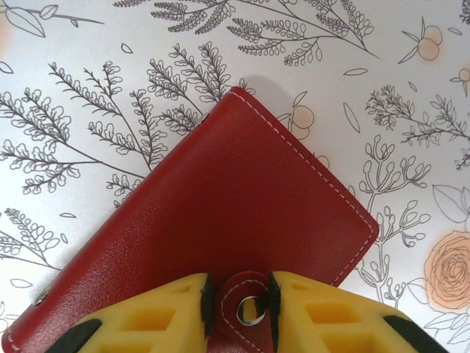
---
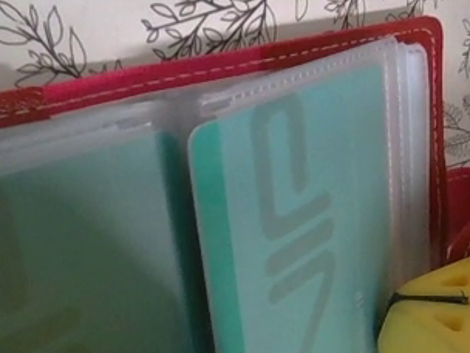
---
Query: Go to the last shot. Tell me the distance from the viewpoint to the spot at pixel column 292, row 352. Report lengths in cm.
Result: 11.2 cm
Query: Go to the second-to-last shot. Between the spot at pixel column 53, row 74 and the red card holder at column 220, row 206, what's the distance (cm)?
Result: 7.0 cm
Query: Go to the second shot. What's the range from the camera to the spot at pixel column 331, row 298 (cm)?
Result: 12.0 cm
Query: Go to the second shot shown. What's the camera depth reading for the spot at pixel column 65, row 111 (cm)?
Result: 8.6 cm
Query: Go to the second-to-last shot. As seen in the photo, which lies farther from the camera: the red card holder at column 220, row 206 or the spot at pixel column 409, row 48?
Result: The spot at pixel column 409, row 48
